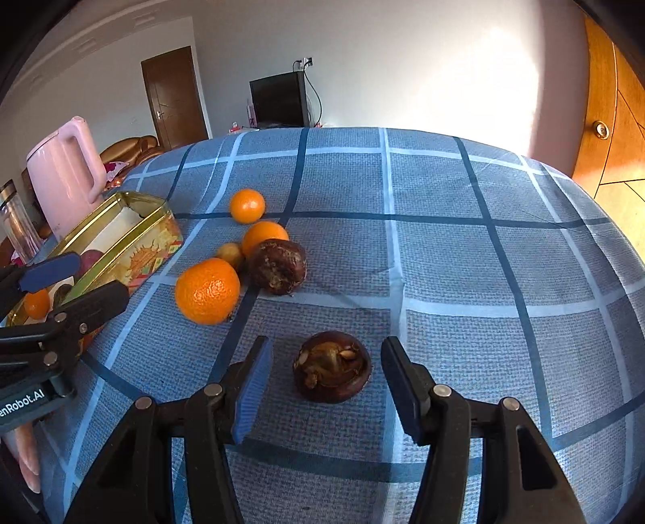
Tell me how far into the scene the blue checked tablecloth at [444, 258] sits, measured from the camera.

18.7 cm

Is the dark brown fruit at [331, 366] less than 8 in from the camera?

yep

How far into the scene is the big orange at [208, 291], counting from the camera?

13.9 cm

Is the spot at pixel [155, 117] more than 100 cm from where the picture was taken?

yep

